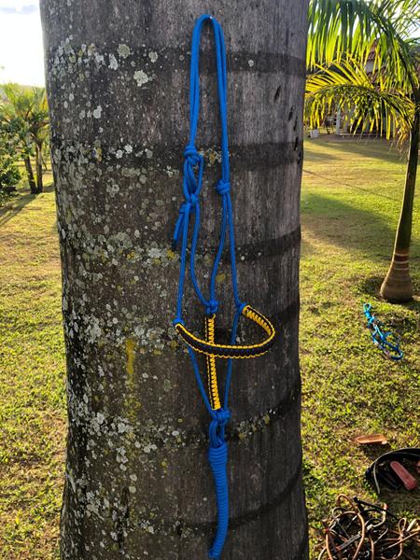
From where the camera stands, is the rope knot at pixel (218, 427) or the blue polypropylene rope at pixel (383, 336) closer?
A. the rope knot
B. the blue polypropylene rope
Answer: A
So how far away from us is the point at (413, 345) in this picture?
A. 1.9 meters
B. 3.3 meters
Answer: B
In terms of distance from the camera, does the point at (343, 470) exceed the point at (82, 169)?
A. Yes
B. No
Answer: A
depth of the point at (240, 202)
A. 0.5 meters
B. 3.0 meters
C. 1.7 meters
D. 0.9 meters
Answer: C
